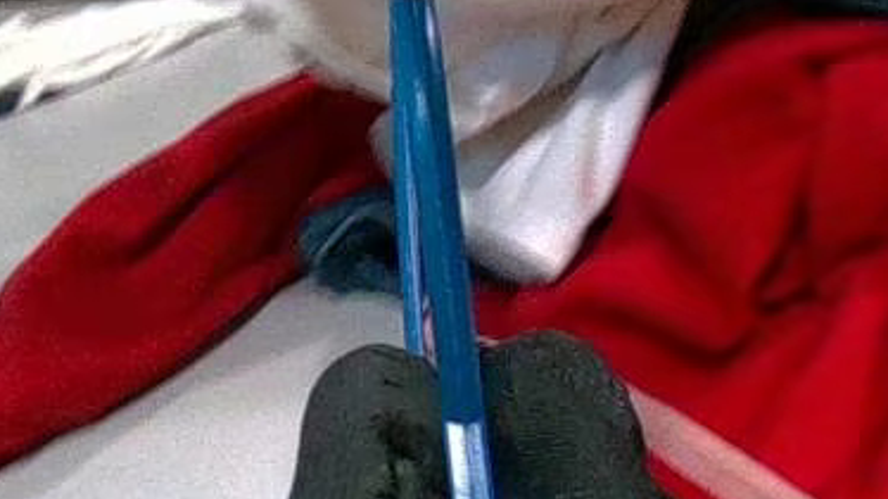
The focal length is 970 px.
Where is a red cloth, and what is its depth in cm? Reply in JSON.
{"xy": [157, 264], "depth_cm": 36.8}
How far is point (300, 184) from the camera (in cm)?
38.8
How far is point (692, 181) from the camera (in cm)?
29.6
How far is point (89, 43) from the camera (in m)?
0.815
